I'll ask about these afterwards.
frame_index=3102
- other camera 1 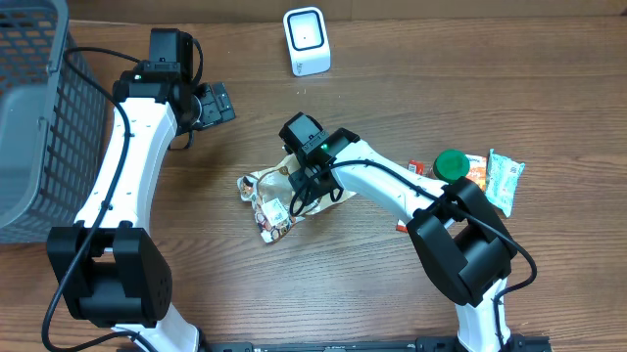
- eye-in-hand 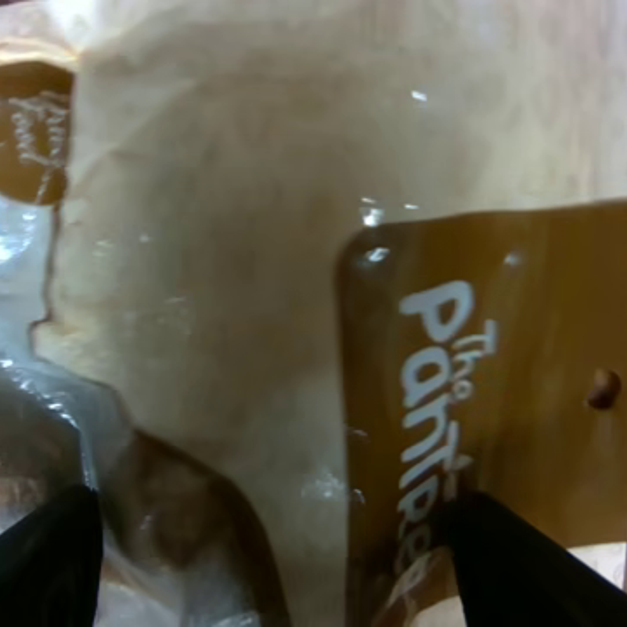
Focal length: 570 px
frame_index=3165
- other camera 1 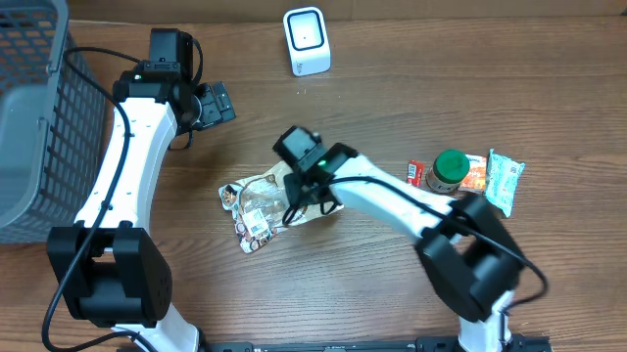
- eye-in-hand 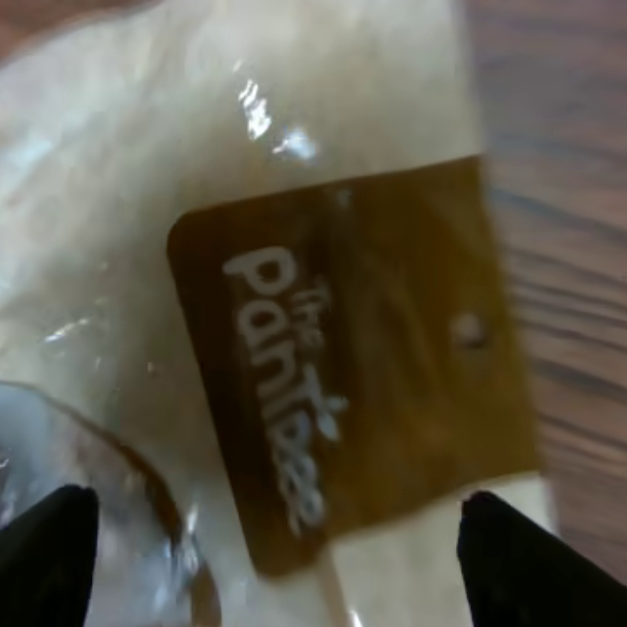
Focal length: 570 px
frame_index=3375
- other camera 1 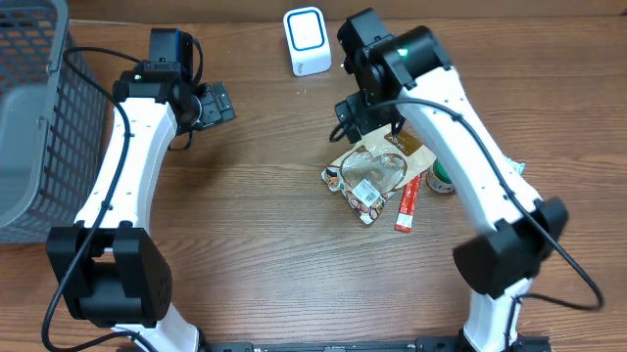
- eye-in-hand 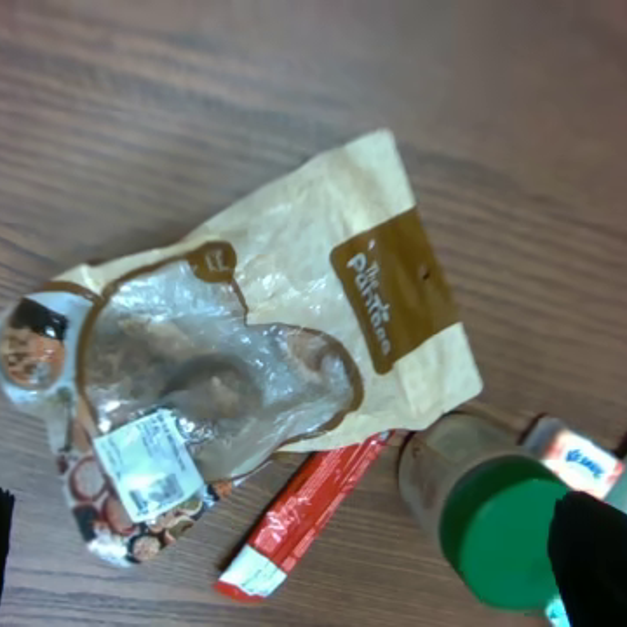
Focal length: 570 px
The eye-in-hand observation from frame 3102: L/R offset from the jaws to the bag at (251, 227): 0.5 centimeters to the left.
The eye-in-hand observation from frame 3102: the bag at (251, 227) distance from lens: 9.0 centimeters.
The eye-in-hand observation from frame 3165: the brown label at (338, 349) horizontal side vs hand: Right.
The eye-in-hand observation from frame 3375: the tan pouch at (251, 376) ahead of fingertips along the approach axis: 17.3 centimeters.
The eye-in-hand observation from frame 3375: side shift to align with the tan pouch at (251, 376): 1.7 centimeters to the left.
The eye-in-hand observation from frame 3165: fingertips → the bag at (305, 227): 5.7 centimeters.
